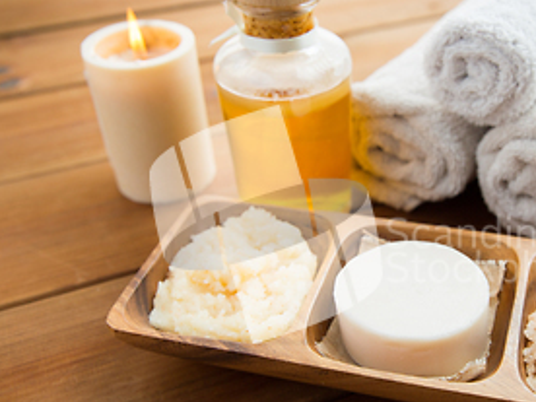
please estimate depth for the glass bottle of oil
(A) 227 mm (B) 438 mm (C) 118 mm
=> B
Say the depth of the lit white candle.
(A) 2938 mm (B) 1588 mm (C) 464 mm (D) 858 mm
=> C
What's the camera depth reading for the wooden tray at 509,323?
(A) 251 mm (B) 399 mm
=> B
Is the spot at 206,344 or is the spot at 437,162 the farther one from the camera?
(A) the spot at 437,162 (B) the spot at 206,344
=> A
